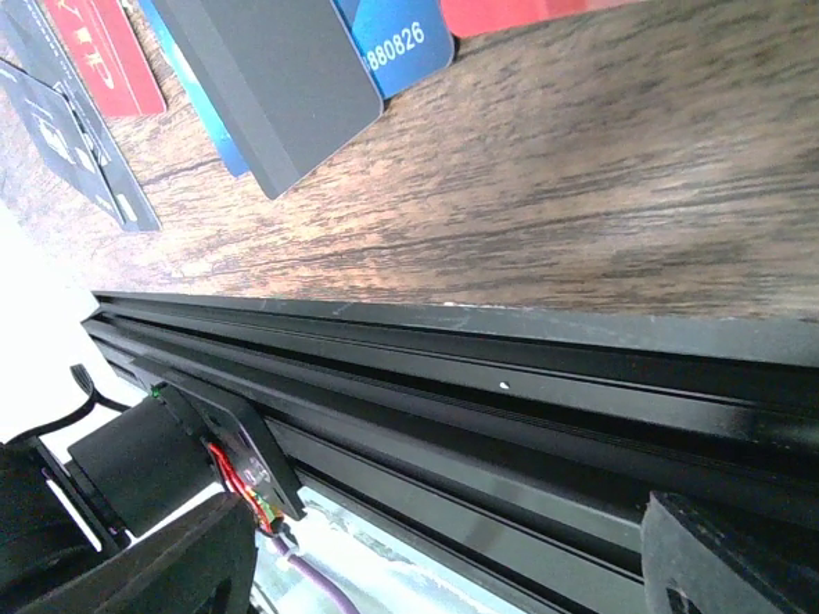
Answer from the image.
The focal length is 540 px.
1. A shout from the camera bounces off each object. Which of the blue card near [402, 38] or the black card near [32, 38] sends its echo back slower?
the black card
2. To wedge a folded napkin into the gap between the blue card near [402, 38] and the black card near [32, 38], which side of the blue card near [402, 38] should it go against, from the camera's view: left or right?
left
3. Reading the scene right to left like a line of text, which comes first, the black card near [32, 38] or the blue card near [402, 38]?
the blue card
